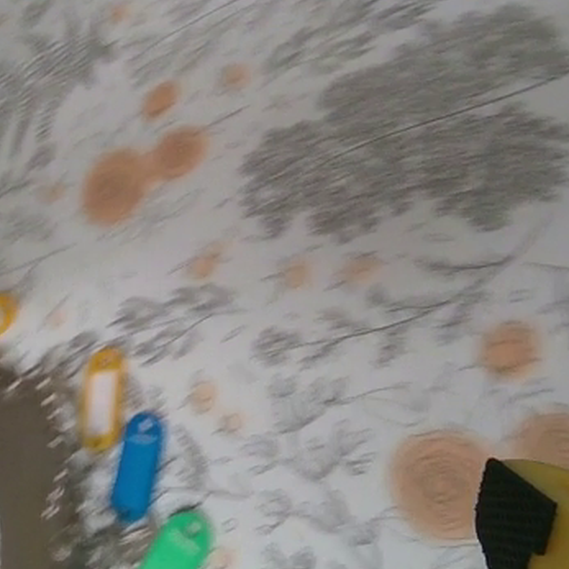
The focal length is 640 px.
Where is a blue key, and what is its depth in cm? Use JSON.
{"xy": [138, 464], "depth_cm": 28.9}
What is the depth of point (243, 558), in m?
0.260
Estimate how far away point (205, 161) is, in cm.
33.2
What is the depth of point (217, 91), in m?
0.344
